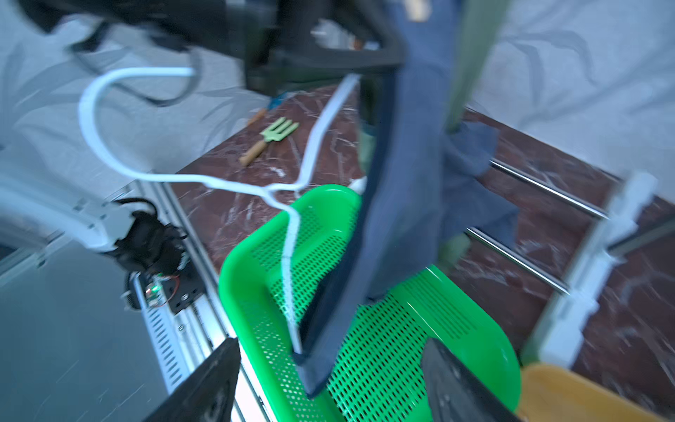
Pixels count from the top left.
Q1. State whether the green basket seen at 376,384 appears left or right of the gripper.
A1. My answer: right.

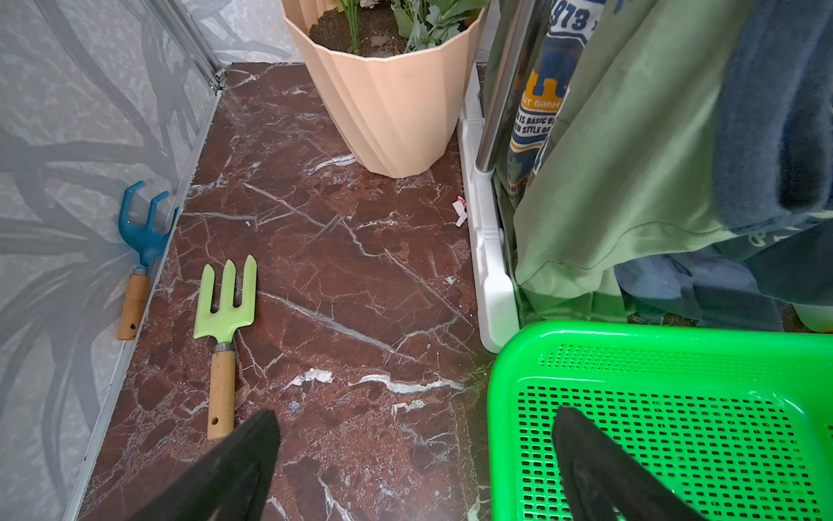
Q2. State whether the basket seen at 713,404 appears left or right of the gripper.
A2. My answer: right.

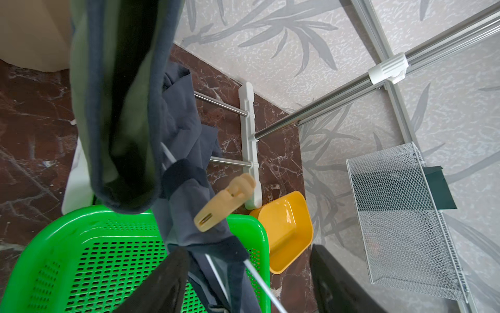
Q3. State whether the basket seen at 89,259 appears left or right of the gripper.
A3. My answer: left.

